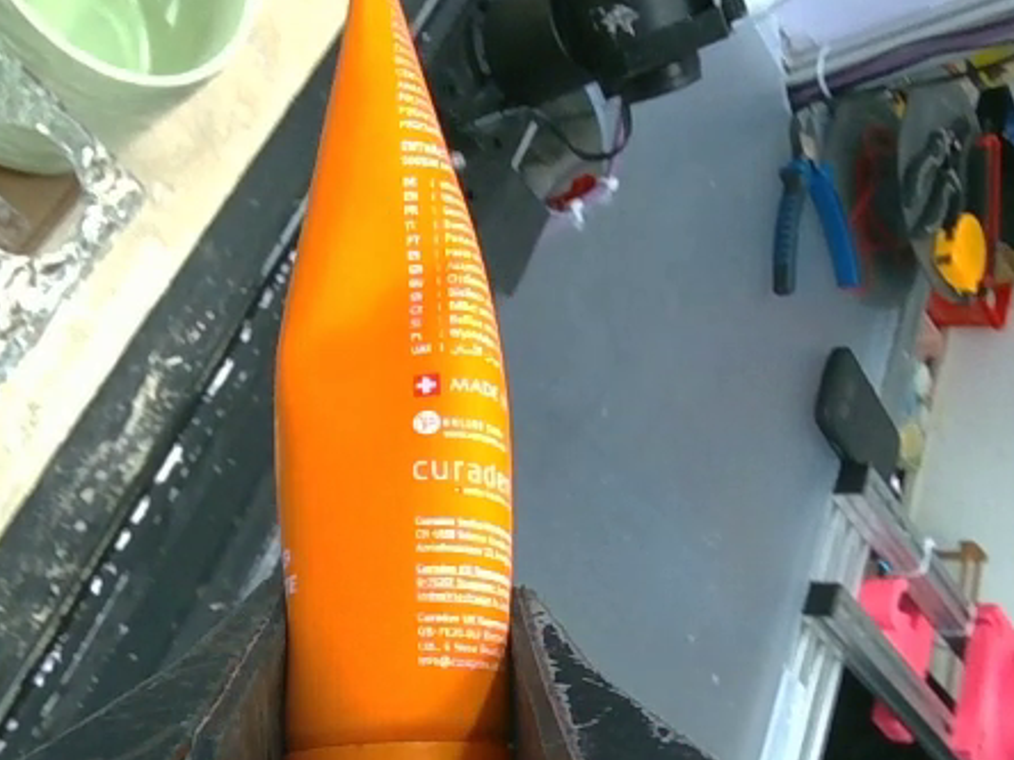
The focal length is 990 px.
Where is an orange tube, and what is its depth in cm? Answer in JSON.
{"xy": [393, 434], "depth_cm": 12.6}
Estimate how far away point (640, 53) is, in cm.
45.4
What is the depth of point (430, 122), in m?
0.148
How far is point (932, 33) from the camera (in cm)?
73.7
